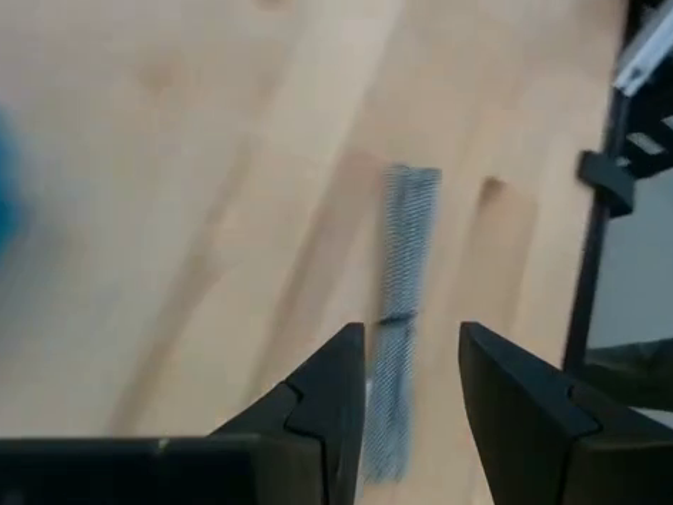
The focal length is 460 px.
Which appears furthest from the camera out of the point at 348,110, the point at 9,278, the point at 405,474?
the point at 348,110

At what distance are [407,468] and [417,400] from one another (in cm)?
3.6

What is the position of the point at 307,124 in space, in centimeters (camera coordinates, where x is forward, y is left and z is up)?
(26.3, 1.6, 7.2)

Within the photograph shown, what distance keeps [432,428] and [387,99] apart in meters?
0.196

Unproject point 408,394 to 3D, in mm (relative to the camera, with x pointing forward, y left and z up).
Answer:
(237, -38, -74)

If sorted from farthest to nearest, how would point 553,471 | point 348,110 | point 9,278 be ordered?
point 348,110 > point 9,278 > point 553,471

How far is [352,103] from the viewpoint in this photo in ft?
0.905

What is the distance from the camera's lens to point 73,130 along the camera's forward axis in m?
0.222

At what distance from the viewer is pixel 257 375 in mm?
226

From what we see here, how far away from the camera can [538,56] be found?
339 mm

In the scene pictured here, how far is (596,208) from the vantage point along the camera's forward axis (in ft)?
1.080

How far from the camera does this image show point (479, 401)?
0.089 meters

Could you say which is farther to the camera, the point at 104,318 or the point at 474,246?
the point at 474,246

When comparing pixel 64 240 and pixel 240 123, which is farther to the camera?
pixel 240 123

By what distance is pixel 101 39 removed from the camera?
23.4 centimetres

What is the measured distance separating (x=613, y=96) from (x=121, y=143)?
36.3 cm

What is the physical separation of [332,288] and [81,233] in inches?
4.75

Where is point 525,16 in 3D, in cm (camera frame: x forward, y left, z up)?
(34.2, -14.4, 18.0)

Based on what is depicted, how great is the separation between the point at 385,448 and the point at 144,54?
23.2cm

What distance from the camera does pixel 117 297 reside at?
8.42 inches

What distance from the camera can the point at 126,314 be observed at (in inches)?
8.40

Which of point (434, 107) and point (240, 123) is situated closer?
point (240, 123)

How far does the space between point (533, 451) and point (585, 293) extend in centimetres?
28.0
